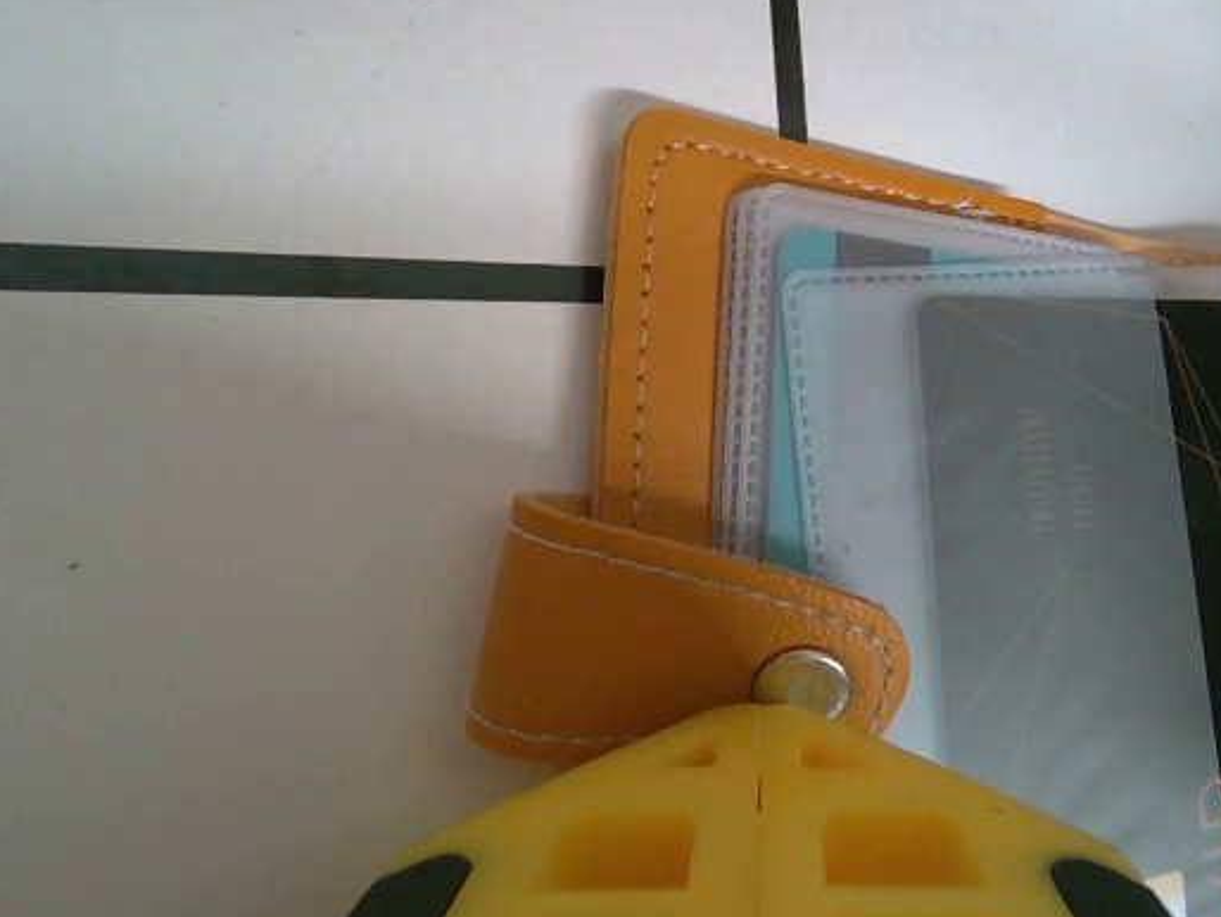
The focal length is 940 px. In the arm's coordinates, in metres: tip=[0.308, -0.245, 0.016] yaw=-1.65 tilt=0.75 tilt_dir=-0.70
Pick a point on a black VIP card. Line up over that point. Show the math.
Black VIP card: pixel (1108, 554)
Where the gripper would land: (719, 736)
Offset right in the image ≈ 0.044 m
Offset up in the image ≈ 0.020 m
Image right, in the arm's axes = (cos(yaw), sin(yaw)) = (cos(-1.65), sin(-1.65)) = (-0.079, -0.997)
Image up, in the arm's axes = (-sin(yaw), cos(yaw)) = (0.997, -0.079)
Move = offset right × image right + offset up × image up = 0.044 × (-0.079, -0.997) + 0.020 × (0.997, -0.079) = (0.016, -0.045) m
Target = tip + move = (0.308, -0.245) + (0.016, -0.045) = (0.324, -0.290) m
Length of the move = √(0.016² + (-0.045)²) = 0.048 m
Lined up to begin with (within 0.02 m)? 0.048 ≥ 0.02, so no
